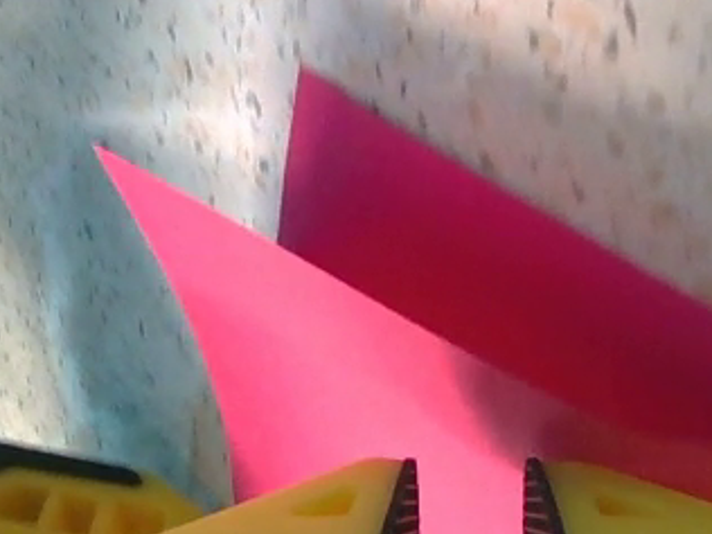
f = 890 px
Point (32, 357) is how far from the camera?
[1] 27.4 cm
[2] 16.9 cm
1
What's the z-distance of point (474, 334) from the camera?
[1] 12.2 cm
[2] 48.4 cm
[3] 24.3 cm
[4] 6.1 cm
1
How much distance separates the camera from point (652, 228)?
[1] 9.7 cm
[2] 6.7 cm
1
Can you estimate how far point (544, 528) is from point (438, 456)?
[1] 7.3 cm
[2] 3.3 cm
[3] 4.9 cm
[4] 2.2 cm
3
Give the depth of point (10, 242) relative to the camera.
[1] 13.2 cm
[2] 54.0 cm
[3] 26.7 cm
3
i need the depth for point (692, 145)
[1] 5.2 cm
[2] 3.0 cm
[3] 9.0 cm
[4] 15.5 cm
3
